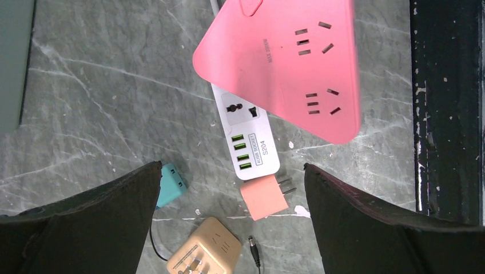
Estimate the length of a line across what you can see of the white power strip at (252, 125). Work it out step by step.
Physical size ≈ 4.8 cm
Edges: (224, 133), (268, 121)
Size in pixels = √((268 - 224)² + (133 - 121)²) = 46 px
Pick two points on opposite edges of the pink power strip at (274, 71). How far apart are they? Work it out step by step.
Physical size ≈ 11.2 cm
Edges: (197, 71), (357, 71)
Size in pixels = 357 - 197 = 160 px
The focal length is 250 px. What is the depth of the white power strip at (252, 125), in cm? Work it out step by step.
Distance = focal length · physical size / size in pixels = 250 · 4.8 / 46 = 26.1 cm
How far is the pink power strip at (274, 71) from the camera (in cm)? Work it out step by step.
Distance = focal length · physical size / size in pixels = 250 · 11.2 / 160 = 17.5 cm
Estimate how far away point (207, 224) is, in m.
0.284
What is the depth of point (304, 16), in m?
0.147
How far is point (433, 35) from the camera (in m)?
0.256
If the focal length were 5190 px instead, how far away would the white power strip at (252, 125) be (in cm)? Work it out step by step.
Distance = focal length · physical size / size in pixels = 5190 · 4.8 / 46 = 541.6 cm
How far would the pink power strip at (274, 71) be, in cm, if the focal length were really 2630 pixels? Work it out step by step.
Distance = focal length · physical size / size in pixels = 2630 · 11.2 / 160 = 184.1 cm
